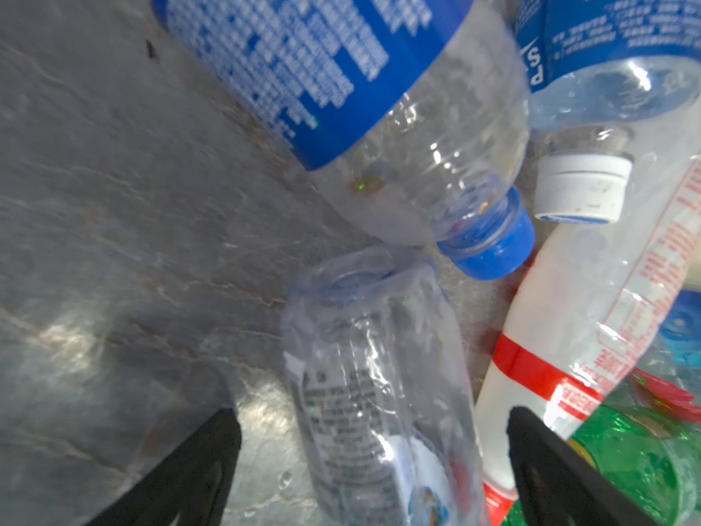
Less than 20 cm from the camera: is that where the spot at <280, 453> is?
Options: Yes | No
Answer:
Yes
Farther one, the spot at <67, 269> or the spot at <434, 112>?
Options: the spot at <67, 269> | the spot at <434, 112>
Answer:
the spot at <67, 269>
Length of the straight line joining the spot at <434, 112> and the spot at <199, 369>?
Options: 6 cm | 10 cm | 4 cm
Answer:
10 cm
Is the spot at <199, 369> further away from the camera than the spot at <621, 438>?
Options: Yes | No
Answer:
No
